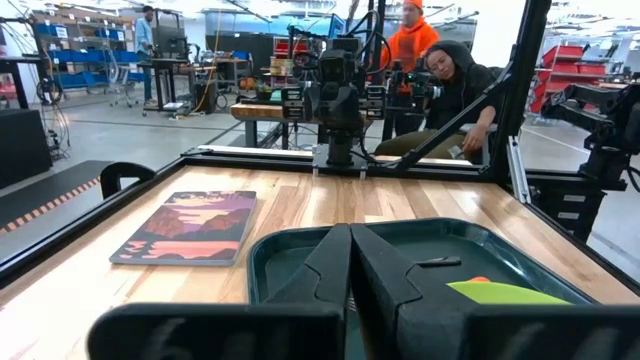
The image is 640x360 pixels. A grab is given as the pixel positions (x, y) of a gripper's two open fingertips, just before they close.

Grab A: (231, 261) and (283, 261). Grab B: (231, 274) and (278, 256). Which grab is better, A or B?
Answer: A

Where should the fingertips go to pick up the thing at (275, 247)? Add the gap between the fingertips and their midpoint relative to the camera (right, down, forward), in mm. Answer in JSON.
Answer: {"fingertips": [[237, 259], [277, 261]], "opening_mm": 51, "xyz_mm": [-82, 98, 411]}

